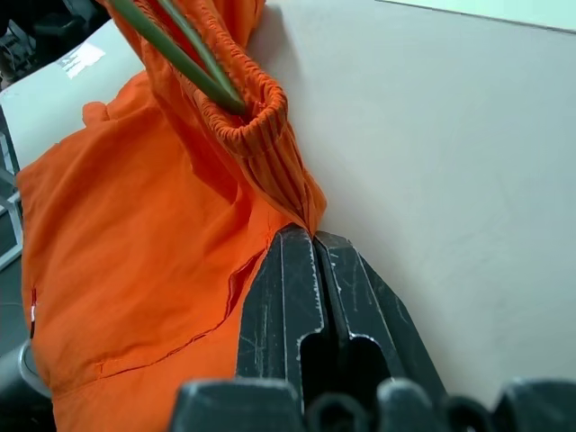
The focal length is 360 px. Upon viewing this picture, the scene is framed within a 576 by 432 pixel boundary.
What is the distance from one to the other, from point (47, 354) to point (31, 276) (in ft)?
0.24

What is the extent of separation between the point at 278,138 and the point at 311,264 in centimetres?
2.6

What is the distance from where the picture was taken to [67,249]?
21.9cm

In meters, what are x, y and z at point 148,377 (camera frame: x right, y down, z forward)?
(-0.055, 0.066, 0.144)

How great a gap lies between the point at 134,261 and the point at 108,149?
0.11 metres

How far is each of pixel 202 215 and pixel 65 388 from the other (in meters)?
0.10

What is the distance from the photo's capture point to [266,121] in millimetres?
70

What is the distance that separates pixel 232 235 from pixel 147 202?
81 mm

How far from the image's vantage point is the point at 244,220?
17.1 cm

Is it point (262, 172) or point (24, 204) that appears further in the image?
point (24, 204)

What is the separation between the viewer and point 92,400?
5.82 inches

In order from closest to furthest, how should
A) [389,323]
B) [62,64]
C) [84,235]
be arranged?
[389,323]
[84,235]
[62,64]

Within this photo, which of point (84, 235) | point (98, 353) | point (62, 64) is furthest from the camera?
point (62, 64)

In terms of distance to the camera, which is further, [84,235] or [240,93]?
[84,235]

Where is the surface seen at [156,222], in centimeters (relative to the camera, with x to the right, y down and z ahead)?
(-7.5, 0.5, 20.8)

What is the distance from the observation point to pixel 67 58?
0.56 metres

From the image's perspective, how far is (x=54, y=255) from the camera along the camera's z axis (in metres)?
0.22

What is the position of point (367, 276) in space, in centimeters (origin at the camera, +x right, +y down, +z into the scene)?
(1.6, 1.2, 7.0)

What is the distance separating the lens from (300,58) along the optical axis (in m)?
0.30

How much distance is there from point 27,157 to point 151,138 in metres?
0.21

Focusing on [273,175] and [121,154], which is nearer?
[273,175]

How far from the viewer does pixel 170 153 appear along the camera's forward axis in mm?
244

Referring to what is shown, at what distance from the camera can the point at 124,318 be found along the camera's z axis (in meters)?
0.17
